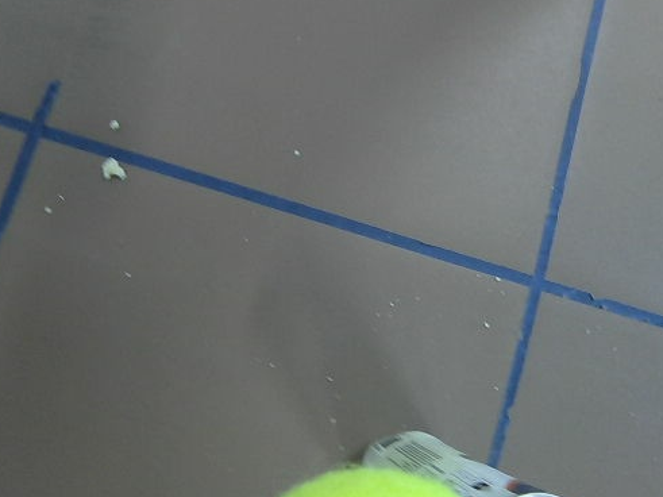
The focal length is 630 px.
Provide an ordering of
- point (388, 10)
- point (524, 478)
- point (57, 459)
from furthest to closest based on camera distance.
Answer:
point (388, 10) > point (524, 478) > point (57, 459)

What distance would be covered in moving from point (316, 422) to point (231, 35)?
0.980 ft

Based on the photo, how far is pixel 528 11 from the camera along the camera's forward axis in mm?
531

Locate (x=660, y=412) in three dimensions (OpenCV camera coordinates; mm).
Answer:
(265, 132, 501)

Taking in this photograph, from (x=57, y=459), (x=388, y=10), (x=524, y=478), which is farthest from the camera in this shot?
(x=388, y=10)

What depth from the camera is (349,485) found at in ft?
0.576

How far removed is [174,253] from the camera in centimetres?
45.7

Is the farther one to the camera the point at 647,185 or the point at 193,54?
the point at 647,185

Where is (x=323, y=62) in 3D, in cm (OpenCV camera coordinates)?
(-0.6, -14.4, 49.6)

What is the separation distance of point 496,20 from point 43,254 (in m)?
0.397

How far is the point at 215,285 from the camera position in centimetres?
45.9

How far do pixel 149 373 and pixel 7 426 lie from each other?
0.100 meters

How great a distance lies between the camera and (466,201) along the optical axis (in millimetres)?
498

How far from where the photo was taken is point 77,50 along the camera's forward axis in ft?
1.531

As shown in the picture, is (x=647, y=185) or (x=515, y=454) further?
(x=647, y=185)

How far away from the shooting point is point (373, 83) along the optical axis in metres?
0.500

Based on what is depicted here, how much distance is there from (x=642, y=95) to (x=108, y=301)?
0.461 m

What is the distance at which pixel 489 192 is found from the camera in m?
0.503

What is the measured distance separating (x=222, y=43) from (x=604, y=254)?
0.345 metres

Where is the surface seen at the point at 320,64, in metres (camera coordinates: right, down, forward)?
(-0.008, -0.143, 0.495)

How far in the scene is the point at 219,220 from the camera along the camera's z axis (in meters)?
0.466

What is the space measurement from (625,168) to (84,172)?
428 millimetres
